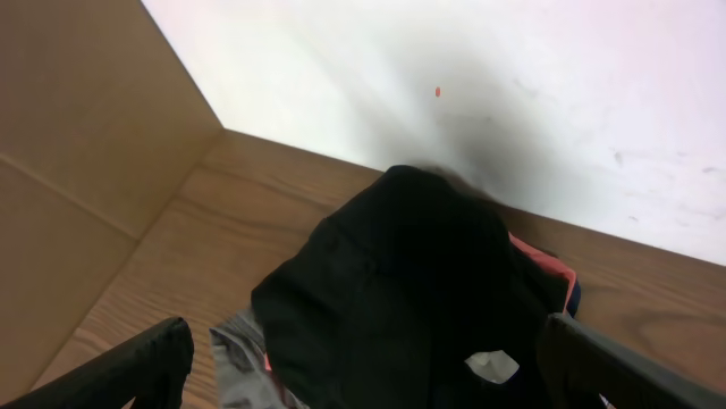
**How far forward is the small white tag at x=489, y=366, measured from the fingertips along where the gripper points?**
12 centimetres

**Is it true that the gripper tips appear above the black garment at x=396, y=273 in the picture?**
no

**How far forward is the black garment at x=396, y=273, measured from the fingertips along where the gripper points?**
17 centimetres

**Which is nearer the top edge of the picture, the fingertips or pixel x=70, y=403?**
the fingertips

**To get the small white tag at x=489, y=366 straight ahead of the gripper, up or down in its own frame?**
down

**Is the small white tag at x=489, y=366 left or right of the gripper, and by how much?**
right by 9 centimetres

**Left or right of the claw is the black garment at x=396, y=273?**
right

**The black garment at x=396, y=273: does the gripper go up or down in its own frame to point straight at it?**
down

